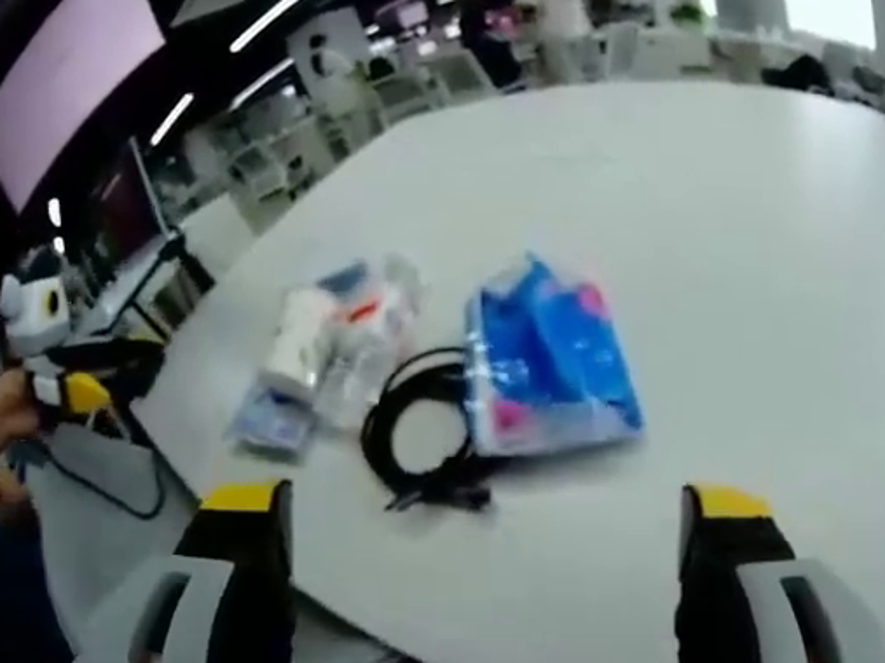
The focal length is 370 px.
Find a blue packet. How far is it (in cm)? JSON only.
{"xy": [552, 360], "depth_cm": 20.3}
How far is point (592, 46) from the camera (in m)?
2.092
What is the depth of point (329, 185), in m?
0.806
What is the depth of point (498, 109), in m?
0.854
